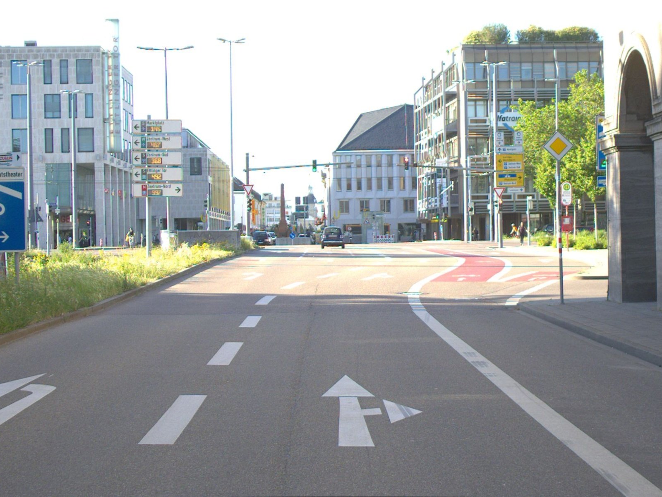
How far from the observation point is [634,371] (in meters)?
15.3

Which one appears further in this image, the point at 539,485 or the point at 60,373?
the point at 60,373

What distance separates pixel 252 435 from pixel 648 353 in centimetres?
786

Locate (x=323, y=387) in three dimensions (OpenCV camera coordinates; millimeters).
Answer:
(-77, 1348, 13909)

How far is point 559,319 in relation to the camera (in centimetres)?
2374

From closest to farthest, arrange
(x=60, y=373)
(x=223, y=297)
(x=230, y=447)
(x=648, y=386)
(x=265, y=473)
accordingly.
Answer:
(x=265, y=473)
(x=230, y=447)
(x=648, y=386)
(x=60, y=373)
(x=223, y=297)

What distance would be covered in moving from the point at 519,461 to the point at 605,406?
10.2ft

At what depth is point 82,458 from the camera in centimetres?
959

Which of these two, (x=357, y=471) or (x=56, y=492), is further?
(x=357, y=471)

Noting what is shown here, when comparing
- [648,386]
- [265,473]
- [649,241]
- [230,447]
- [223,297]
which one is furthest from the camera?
[223,297]

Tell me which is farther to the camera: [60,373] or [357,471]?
[60,373]

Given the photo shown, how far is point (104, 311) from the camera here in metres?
25.5

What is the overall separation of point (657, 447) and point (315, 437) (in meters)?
2.50

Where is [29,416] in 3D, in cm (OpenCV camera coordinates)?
(-243, 135, 1148)

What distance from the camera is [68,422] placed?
11203 millimetres

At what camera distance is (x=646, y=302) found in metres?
25.8

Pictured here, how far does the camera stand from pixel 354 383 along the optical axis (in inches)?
555

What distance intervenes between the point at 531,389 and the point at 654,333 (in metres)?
5.61

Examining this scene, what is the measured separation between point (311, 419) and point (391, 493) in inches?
126

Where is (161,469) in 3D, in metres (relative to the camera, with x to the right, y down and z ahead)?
(-1.09, 1.40, 9.09)

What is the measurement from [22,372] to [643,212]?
14.2 metres

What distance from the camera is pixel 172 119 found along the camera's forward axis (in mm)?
51372

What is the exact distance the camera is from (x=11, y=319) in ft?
62.3
